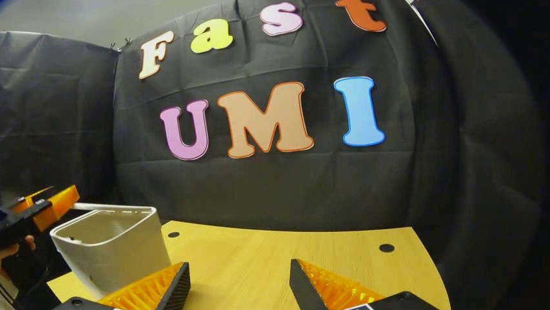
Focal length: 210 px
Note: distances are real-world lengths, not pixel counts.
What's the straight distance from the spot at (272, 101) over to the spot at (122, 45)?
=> 1.427 m.
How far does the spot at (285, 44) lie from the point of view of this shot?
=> 0.824 m.
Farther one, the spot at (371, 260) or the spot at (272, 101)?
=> The spot at (272, 101).
